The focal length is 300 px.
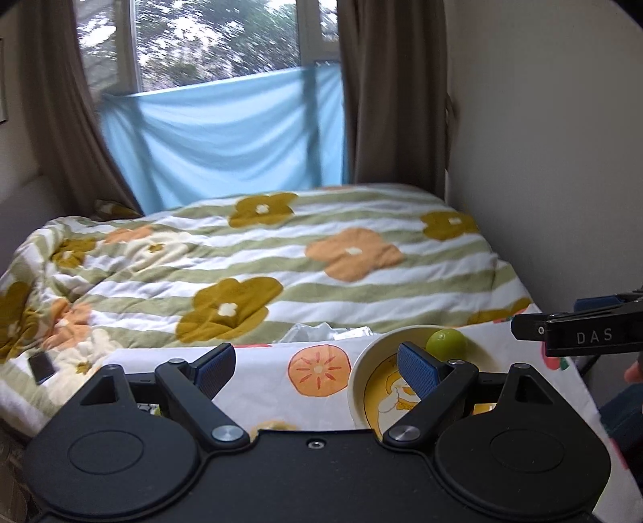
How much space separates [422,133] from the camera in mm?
1268

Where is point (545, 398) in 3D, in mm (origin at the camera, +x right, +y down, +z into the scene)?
(74, 38, 69)

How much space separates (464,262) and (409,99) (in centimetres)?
87.4

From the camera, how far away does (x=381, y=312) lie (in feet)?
2.283

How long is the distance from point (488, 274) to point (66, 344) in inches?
48.92

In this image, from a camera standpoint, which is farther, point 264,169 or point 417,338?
point 264,169

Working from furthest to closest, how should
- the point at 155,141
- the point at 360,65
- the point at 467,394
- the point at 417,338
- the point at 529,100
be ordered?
the point at 155,141
the point at 360,65
the point at 529,100
the point at 417,338
the point at 467,394

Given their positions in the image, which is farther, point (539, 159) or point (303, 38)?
point (303, 38)

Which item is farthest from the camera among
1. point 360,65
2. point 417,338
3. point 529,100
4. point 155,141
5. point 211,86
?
point 155,141

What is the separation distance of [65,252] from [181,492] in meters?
1.348

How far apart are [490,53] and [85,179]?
201.6cm

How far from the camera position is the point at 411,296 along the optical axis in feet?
2.378

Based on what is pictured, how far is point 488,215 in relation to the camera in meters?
1.059

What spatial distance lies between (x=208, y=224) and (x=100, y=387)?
1121 mm

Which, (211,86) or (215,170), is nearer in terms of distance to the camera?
(211,86)

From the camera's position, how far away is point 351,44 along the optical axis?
39.97 inches

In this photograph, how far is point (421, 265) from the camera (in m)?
0.824

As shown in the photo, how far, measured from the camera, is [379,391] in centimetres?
33.1

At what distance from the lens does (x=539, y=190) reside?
0.745m

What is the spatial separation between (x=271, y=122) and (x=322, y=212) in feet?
2.085

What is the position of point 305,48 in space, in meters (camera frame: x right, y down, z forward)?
(-0.053, -1.112, 1.132)

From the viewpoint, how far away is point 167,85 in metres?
1.135

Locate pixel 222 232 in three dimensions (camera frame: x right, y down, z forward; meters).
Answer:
(-0.345, -0.173, 1.063)
